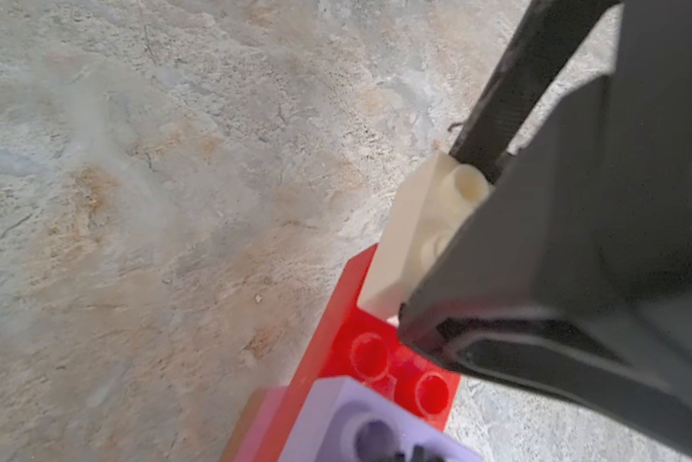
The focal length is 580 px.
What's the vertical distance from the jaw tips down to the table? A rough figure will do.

approximately 3 in

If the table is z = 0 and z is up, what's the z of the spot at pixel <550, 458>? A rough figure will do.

approximately 0 in

